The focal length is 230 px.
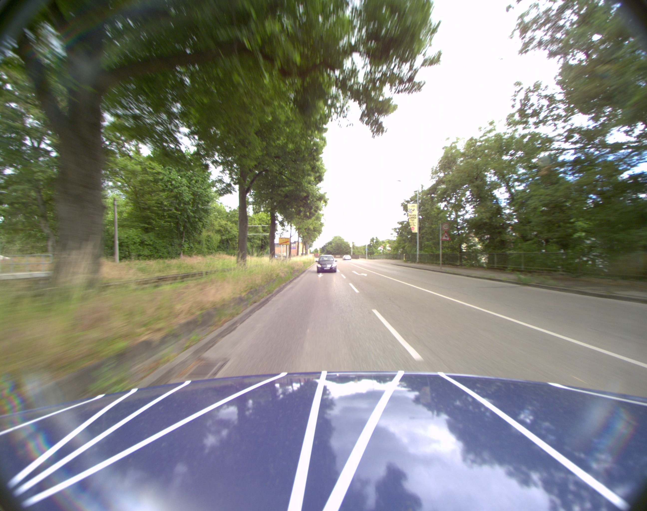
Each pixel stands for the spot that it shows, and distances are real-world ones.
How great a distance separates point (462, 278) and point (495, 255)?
546 centimetres

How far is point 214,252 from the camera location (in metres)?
36.7

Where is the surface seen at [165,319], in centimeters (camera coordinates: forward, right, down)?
(402, -282, 109)

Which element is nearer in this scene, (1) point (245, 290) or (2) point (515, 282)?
(1) point (245, 290)

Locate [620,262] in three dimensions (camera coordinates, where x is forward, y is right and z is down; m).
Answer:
(8.84, 11.50, 0.17)

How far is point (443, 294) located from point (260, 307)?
676 centimetres

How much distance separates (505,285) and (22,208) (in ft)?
101

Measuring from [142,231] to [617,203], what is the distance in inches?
1240

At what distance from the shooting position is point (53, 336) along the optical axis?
2.53 metres

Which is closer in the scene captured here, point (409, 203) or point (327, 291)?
point (327, 291)

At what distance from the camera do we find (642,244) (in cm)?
924

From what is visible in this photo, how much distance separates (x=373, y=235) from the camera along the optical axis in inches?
2898

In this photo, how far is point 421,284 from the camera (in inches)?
468

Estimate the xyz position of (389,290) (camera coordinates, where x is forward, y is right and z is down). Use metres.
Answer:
(10.21, 2.91, 1.44)

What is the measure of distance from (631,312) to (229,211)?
59.4 m

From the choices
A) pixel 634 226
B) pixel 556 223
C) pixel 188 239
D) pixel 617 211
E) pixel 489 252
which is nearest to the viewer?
pixel 617 211

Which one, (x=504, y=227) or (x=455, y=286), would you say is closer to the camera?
(x=455, y=286)

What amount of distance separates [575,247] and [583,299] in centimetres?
854

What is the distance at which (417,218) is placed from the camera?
28650 millimetres

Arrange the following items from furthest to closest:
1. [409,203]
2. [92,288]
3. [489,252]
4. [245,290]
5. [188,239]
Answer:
[409,203] → [188,239] → [489,252] → [245,290] → [92,288]

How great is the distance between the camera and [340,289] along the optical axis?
10932 mm

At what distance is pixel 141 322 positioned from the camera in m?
3.52

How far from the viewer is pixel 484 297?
8.01m
